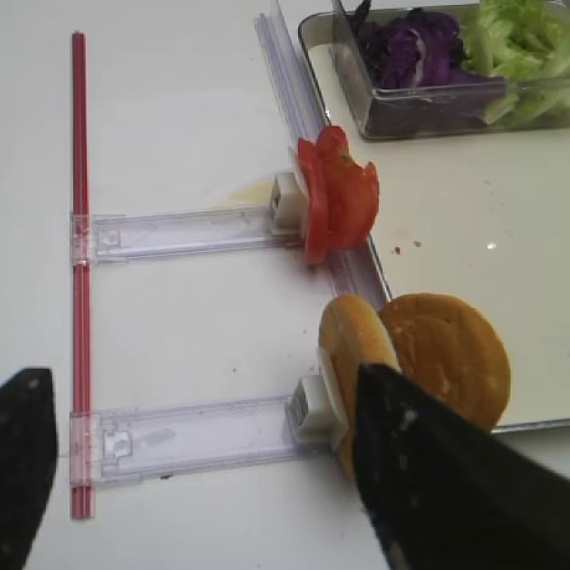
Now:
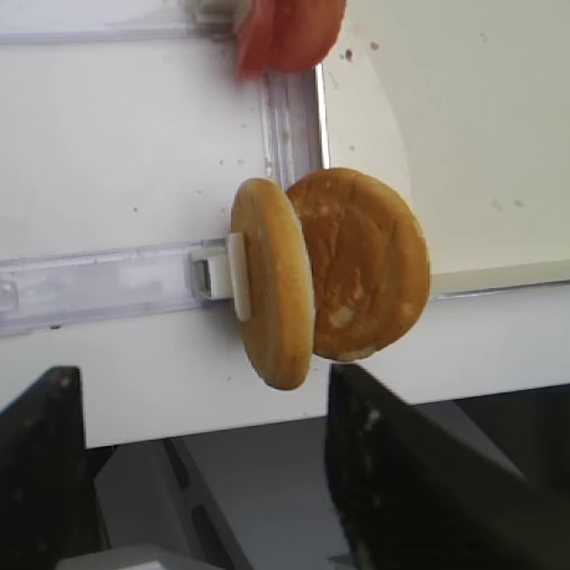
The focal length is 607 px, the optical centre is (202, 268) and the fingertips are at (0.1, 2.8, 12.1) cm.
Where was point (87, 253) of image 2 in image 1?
[194, 407]
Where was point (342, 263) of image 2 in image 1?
[424, 366]
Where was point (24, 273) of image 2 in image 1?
[138, 425]
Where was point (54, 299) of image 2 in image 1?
[164, 448]
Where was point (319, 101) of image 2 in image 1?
[375, 263]
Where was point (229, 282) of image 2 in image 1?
[323, 394]
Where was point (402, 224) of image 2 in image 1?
[465, 311]
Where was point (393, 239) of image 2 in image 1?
[461, 325]
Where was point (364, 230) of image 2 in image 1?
[435, 328]
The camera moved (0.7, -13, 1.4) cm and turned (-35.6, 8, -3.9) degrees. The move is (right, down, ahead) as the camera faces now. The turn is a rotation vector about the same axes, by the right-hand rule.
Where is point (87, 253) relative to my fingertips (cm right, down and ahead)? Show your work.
In image 1: (194, 407)
Lens distortion: small
With the camera's turn undone = (194, 407) rotated by (35.6, -8, 3.9) degrees = (106, 9)
Shift in y = 9 - 253 = -244 px
Pixels from centre = 9 - 268 = -259 px
Depth = (focal length · move down - pixels from centre · move ahead) / shift = (607 · (-13) - (-259) · 1.4) / (-244) = (-7891 - (-362.6)) / (-244) = -7528.4 / (-244) = 30.9 cm
Right of the camera = (x - centre x) · depth / focal length = (87 - 202) · 30.9 / 607 = -5.9 cm
Down from the camera = (y - centre y) · depth / focal length = (253 - 268) · 30.9 / 607 = -0.8 cm
From the fingertips = (right, down, depth) - fingertips = (-5.9, -0.8, 30.9) - (0.1, 2.8, 12.1) = (-6.0, -3.6, 18.8) cm
Is that point where the fingertips would close? no
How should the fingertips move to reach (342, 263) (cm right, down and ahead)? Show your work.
In image 1: (424, 366)
Lens distortion: small
With the camera's turn undone = (424, 366) rotated by (35.6, -8, 3.9) degrees = (352, -16)
Shift in y = -16 - 263 = -279 px
Pixels from centre = -16 - 268 = -284 px
Depth = (focal length · move down - pixels from centre · move ahead) / shift = (607 · (-13) - (-284) · 1.4) / (-279) = (-7891 - (-397.6)) / (-279) = -7493.4 / (-279) = 26.9 cm
Right of the camera = (x - centre x) · depth / focal length = (342 - 202) · 26.9 / 607 = 6.2 cm
Down from the camera = (y - centre y) · depth / focal length = (263 - 268) · 26.9 / 607 = -0.2 cm
From the fingertips = (right, down, depth) - fingertips = (6.2, -0.2, 26.9) - (0.1, 2.8, 12.1) = (6.1, -3.0, 14.8) cm
Is that point where the fingertips would close? no
